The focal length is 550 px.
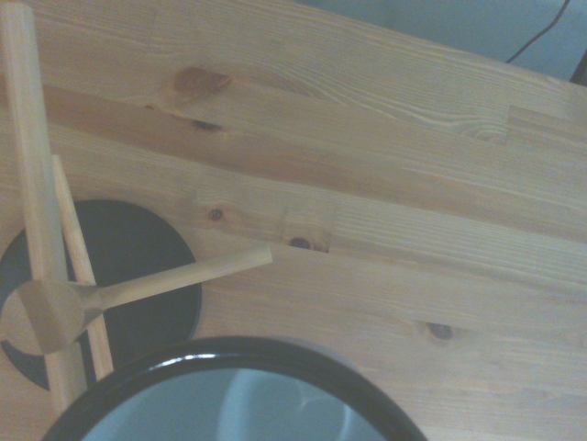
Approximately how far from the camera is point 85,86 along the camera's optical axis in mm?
468

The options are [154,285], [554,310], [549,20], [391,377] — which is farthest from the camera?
[549,20]

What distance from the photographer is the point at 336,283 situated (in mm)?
503

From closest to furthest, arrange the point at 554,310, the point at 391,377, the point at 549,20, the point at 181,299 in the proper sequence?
1. the point at 181,299
2. the point at 391,377
3. the point at 554,310
4. the point at 549,20

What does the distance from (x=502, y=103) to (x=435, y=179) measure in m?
0.111

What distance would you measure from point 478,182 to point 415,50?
5.65 inches

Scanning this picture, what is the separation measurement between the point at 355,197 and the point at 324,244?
0.176 ft

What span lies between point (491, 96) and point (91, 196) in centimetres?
39.3

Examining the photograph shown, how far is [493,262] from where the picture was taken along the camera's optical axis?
544 millimetres

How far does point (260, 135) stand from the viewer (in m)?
0.500

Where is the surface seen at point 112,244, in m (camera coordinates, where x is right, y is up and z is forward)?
(-0.144, -0.019, 0.446)

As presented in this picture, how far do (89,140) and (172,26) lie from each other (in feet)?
0.412

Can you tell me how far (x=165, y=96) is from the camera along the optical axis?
1.586 ft

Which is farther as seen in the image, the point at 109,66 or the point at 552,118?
the point at 552,118

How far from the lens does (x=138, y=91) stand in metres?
0.478

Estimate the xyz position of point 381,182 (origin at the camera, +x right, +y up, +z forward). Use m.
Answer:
(0.083, 0.036, 0.524)

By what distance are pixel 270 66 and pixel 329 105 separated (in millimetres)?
65

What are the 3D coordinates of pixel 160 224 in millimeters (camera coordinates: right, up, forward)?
(-109, -3, 458)

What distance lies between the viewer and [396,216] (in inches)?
20.64

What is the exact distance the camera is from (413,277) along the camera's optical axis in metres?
0.522

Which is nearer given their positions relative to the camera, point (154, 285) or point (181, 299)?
point (154, 285)

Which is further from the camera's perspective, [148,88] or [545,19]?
[545,19]

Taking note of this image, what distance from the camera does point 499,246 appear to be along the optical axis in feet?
1.795
